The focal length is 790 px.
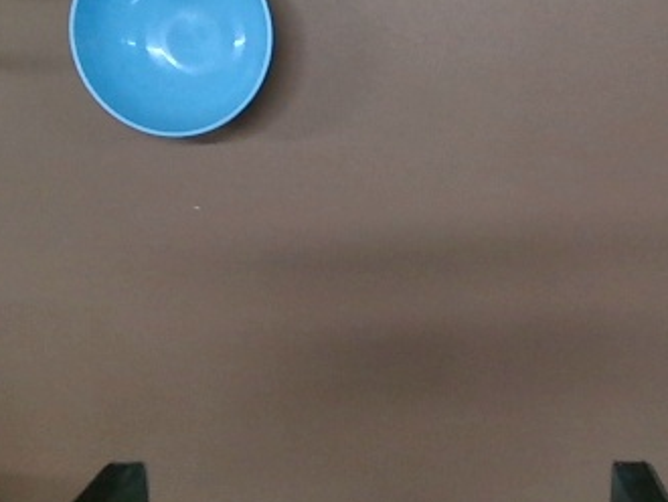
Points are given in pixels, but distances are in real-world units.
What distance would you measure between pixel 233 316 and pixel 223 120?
0.15 metres

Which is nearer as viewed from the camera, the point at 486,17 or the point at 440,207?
the point at 486,17

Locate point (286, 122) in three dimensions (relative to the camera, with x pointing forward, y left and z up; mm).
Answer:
(572, 33, 94)

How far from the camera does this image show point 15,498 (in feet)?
2.21

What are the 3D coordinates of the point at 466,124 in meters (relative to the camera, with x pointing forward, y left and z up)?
(0.553, -0.096, 0.091)

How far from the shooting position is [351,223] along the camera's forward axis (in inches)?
22.91

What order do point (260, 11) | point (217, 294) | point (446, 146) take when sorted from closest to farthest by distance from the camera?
point (260, 11)
point (446, 146)
point (217, 294)

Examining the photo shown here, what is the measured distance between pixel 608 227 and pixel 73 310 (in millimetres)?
407

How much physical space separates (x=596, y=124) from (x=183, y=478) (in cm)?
41.8

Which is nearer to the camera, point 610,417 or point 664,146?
point 664,146

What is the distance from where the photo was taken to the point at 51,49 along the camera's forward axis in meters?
0.59

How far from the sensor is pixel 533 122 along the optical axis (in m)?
0.55

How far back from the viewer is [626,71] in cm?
52.8

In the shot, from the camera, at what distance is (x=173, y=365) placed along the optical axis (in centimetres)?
62.8

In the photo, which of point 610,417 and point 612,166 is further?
point 610,417

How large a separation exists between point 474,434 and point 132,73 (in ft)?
1.20

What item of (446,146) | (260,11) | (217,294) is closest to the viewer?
(260,11)

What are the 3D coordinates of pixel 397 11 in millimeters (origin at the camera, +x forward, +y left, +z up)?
(543, -45, 170)

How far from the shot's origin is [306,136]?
0.57 m

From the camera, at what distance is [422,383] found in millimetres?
601

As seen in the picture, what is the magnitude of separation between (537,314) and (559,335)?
23 millimetres

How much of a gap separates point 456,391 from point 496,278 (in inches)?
3.67

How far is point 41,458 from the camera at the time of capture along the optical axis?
0.66m
